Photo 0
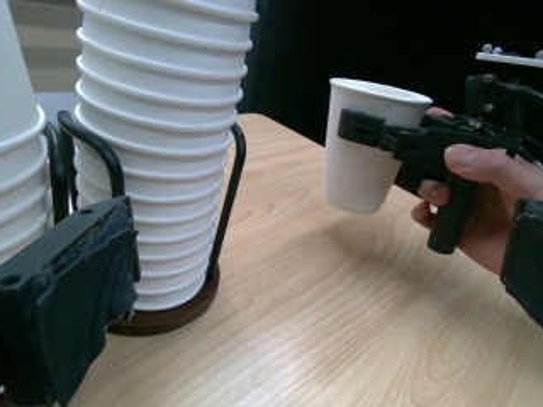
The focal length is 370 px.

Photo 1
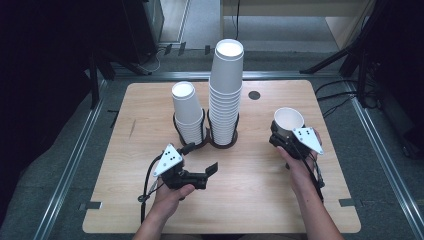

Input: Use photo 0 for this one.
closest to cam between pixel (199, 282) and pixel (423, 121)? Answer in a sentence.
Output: Pixel (199, 282) is nearer the lens.
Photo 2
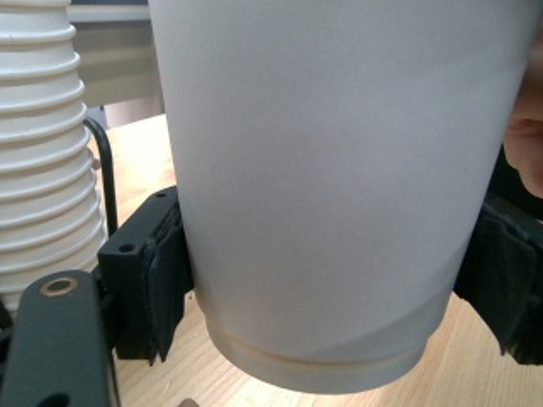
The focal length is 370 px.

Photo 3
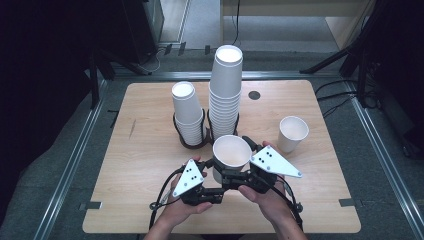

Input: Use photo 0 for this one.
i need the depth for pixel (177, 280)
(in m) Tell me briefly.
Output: 0.240 metres.
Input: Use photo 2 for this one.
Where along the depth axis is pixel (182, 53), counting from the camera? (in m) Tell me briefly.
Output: 0.059 metres.
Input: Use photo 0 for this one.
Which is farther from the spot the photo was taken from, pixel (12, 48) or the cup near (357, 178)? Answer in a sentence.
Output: It's the cup near (357, 178).
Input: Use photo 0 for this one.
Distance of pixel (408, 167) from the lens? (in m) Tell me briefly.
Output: Roughly 0.299 metres.
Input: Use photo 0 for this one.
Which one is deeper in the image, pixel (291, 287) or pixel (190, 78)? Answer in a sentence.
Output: It would be pixel (291, 287).
